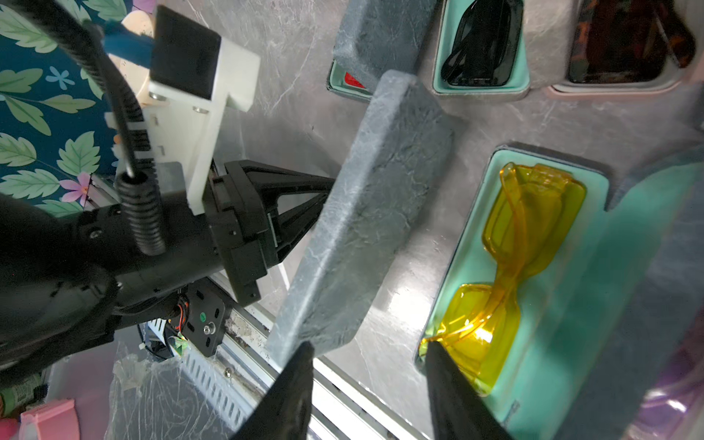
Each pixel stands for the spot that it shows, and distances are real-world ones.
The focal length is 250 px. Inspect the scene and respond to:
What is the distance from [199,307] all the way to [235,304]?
0.168 feet

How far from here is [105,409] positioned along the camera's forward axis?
393mm

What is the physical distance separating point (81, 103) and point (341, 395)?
0.601 m

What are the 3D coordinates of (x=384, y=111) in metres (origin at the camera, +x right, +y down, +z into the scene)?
(0.013, -0.049, 0.123)

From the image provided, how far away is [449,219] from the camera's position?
193 millimetres

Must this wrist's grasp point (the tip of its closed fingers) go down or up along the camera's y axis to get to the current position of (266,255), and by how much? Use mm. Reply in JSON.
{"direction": "up", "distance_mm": 25}

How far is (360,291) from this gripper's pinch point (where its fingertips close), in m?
0.074

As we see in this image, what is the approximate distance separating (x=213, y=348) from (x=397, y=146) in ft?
0.997

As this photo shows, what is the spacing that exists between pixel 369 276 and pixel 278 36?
0.881ft

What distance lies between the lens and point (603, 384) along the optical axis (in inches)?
3.51

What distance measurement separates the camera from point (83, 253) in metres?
0.130

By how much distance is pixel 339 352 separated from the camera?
0.228 m

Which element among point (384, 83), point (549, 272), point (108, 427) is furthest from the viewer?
point (108, 427)

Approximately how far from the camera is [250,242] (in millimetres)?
149

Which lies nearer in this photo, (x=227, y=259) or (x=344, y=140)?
(x=227, y=259)

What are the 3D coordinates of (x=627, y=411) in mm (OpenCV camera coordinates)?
(94, 64, 86)

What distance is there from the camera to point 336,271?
5.40 inches

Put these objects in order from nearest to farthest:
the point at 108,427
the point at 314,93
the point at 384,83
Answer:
the point at 384,83, the point at 314,93, the point at 108,427

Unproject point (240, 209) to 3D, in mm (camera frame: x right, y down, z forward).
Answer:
(-71, -4, 148)

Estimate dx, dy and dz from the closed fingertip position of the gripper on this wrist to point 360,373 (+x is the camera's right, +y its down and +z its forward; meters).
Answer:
(0.001, 0.079, 0.123)

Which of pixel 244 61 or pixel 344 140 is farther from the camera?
pixel 344 140

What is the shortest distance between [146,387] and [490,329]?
46.0cm

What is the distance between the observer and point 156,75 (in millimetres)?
116

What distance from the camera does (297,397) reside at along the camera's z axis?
0.267ft

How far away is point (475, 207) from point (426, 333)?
0.097 meters

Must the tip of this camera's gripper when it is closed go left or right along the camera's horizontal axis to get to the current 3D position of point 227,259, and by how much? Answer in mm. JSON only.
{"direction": "left", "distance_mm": 77}

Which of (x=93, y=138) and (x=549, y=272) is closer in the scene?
(x=549, y=272)
